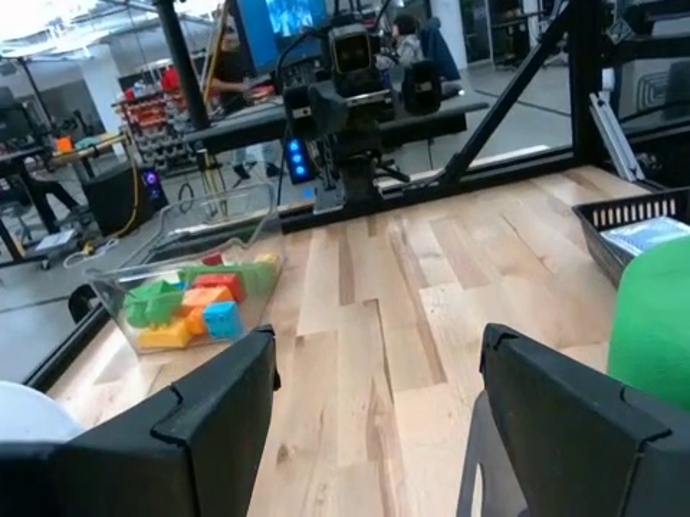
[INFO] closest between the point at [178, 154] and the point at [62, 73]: point at [62, 73]
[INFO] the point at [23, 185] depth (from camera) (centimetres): 385
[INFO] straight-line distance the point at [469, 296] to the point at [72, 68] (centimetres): 536
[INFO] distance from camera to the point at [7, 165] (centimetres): 359
